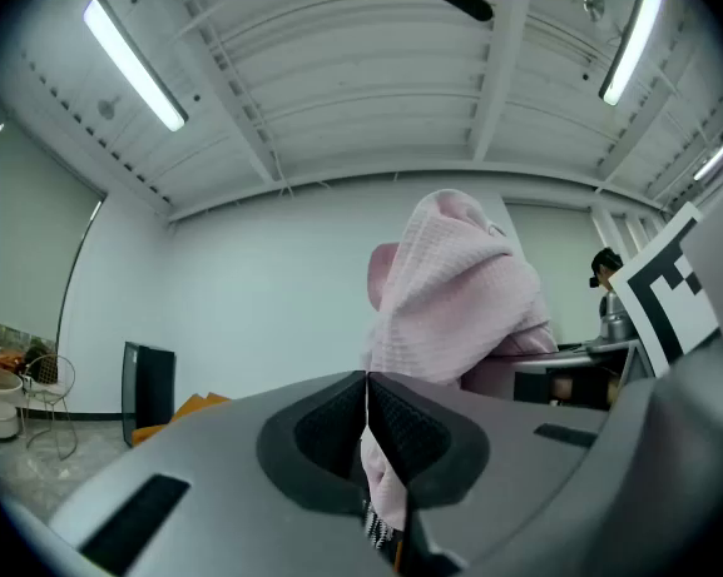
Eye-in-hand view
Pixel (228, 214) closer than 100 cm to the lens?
No
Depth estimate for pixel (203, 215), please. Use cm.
Roughly 193 cm
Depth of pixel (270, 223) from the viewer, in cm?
Roughly 172 cm
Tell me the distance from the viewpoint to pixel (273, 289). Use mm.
Roughly 1492 mm
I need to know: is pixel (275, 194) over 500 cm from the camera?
No
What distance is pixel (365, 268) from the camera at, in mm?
Roughly 1452 mm
